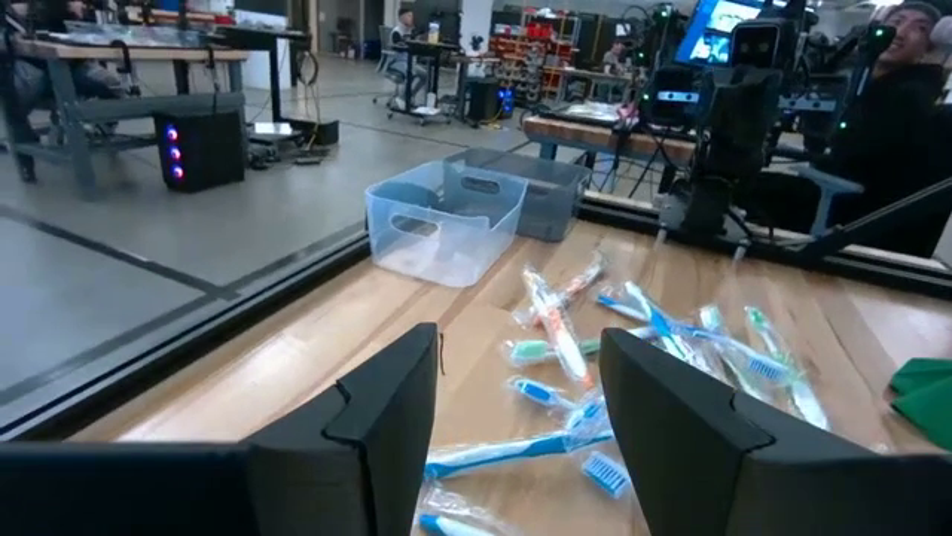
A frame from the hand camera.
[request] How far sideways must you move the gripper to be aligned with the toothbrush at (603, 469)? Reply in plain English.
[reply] The sideways correction needed to align the end effector with the toothbrush at (603, 469) is 0.065m to the right.
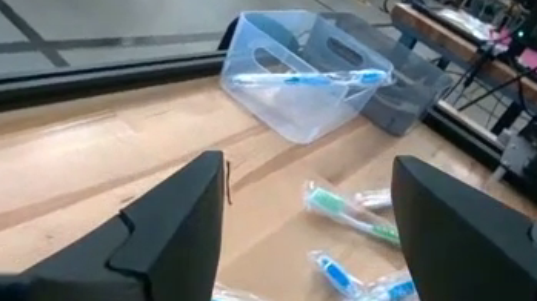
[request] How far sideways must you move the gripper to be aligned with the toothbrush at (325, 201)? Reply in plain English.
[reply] The sideways correction needed to align the end effector with the toothbrush at (325, 201) is 0.044m to the right.
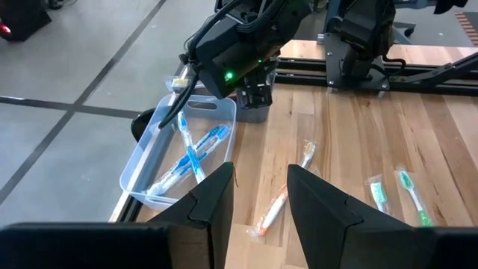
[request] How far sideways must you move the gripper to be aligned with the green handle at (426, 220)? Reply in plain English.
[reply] The sideways correction needed to align the end effector with the green handle at (426, 220) is 0.261m to the right.
